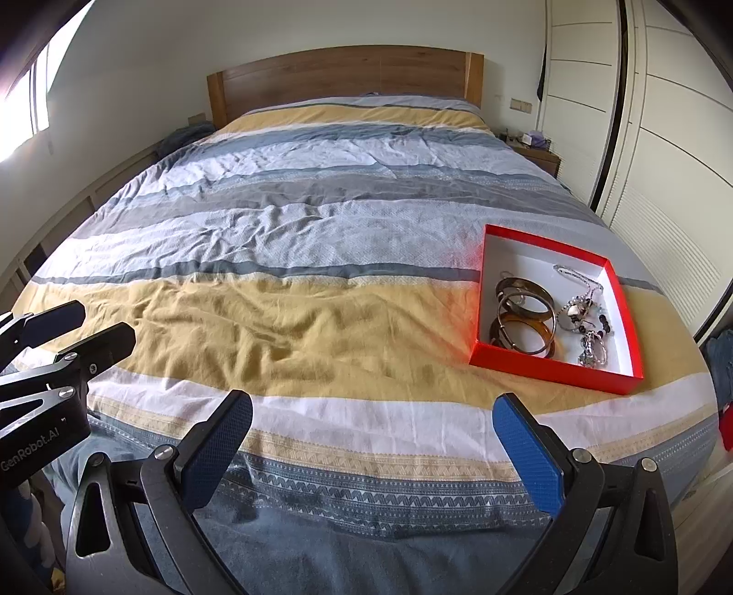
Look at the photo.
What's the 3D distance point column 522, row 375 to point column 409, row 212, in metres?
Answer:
Approx. 0.314 m.
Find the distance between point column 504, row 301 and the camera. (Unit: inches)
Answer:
Approx. 11.1 in.
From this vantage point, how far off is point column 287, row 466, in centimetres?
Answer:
Approx. 17.6 cm.
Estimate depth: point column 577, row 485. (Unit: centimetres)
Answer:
Approx. 4.8 cm.
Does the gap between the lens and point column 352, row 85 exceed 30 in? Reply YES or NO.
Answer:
YES.
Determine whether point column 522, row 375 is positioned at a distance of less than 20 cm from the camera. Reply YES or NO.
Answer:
NO.
